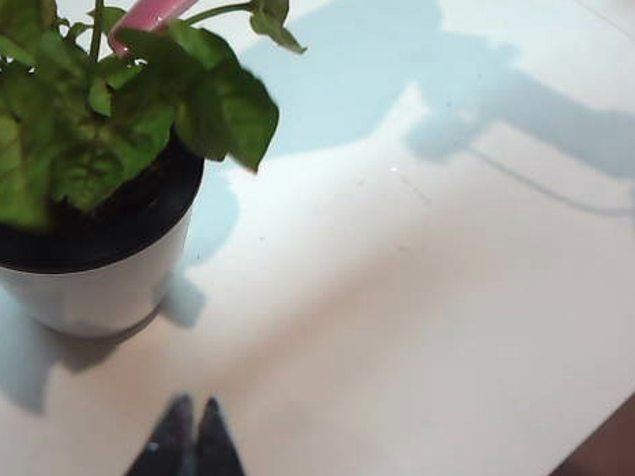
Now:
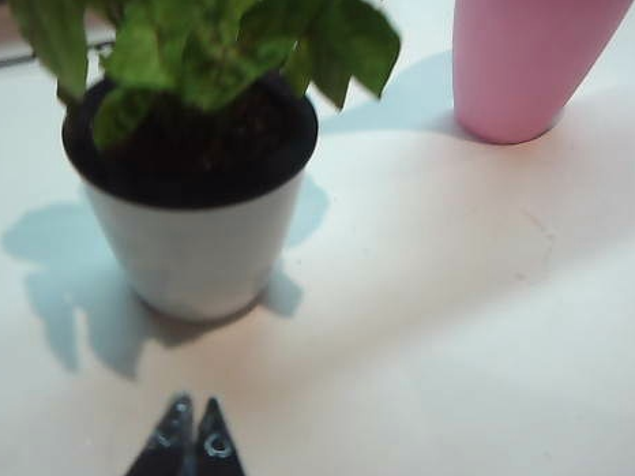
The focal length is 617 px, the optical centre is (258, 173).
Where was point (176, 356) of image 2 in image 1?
[84, 379]
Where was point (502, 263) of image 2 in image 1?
[386, 237]
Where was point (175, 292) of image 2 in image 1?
[76, 324]
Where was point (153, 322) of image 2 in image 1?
[57, 344]
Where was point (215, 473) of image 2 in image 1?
on the gripper
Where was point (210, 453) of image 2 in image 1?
on the gripper
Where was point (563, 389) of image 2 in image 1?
[440, 356]
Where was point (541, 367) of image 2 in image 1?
[421, 338]
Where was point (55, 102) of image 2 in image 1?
out of view
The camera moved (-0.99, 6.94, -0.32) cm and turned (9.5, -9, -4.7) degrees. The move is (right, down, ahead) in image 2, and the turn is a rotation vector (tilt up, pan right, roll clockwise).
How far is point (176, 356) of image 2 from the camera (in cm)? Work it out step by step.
Match in image 1: (84, 379)
Lens distortion: small
Without the rotation = (84, 379) rotated by (-9.5, 9, 4.7) degrees = (156, 479)
Shift in y = 479 - 356 = 123 px
Pixels from centre = 479 - 173 = 306 px
Depth = (focal length × move down - pixels from centre × move ahead) / shift = (617 × 6.94 - 306 × (-0.32)) / 123 = (4281.98 - (-97.92)) / 123 = 4379.9 / 123 = 35.6 cm
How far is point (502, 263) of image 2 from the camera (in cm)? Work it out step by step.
Match in image 1: (386, 237)
Lens distortion: small
Without the rotation = (386, 237) rotated by (-9.5, 9, 4.7) degrees = (487, 364)
Shift in y = 364 - 263 = 101 px
Pixels from centre = 364 - 173 = 191 px
Depth = (focal length × move down - pixels from centre × move ahead) / shift = (617 × 6.94 - 191 × (-0.32)) / 101 = (4281.98 - (-61.12)) / 101 = 4343.1 / 101 = 43.0 cm
